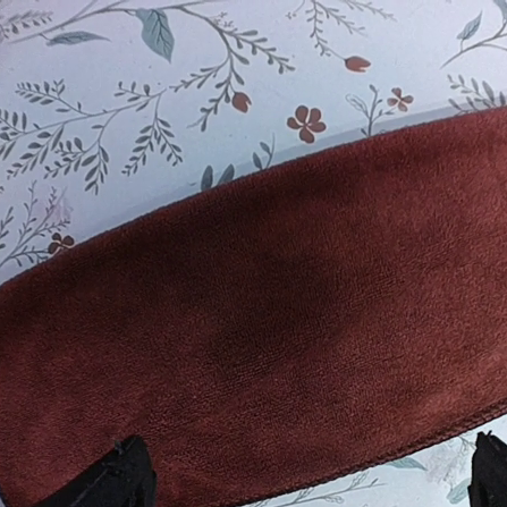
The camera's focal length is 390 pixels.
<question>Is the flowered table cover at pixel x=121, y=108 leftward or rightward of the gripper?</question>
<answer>left</answer>
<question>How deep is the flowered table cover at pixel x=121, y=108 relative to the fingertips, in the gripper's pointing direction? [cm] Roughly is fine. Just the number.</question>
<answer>11</answer>
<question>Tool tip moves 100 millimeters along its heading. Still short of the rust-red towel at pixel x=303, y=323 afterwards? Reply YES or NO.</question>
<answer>NO</answer>
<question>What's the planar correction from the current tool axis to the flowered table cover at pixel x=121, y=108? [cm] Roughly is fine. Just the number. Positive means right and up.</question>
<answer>(-9, 9)</answer>
